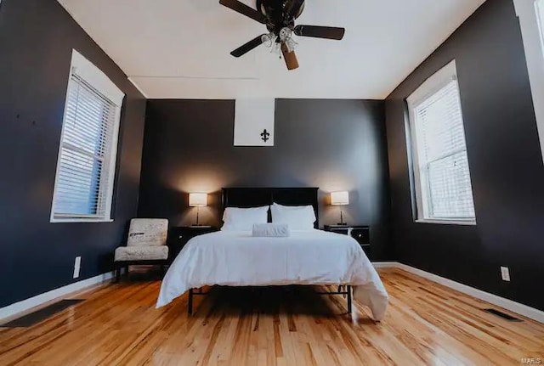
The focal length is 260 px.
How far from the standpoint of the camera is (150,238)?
3.85 m

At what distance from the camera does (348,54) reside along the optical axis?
134 inches

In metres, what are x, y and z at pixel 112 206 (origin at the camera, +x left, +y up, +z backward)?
(2.26, -0.34, -3.62)

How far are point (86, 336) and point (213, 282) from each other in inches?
34.9

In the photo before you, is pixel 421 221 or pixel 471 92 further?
pixel 421 221

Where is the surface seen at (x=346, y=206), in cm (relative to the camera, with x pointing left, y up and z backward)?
(-129, -41, -444)

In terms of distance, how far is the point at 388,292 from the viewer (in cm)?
284

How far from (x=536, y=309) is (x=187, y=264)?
9.29 ft

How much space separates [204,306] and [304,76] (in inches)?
133

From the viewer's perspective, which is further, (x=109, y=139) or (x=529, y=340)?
(x=109, y=139)

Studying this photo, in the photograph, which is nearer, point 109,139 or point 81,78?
point 81,78

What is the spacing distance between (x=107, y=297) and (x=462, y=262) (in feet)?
12.6

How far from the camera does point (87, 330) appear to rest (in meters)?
1.82

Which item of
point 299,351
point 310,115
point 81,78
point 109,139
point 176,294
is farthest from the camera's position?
point 310,115

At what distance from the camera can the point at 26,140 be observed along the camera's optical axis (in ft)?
7.41

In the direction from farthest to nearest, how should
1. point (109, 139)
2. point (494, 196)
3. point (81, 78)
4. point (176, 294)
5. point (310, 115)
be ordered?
1. point (310, 115)
2. point (109, 139)
3. point (81, 78)
4. point (494, 196)
5. point (176, 294)

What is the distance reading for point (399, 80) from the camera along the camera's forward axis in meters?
4.09

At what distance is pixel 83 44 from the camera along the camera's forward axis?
297 centimetres

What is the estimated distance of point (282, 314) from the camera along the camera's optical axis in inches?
85.4

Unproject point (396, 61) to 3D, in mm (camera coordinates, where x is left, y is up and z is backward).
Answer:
(-1753, 1712, -3596)

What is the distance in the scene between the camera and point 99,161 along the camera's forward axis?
3.43 metres

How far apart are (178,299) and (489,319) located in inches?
108

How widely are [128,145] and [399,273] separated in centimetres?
457
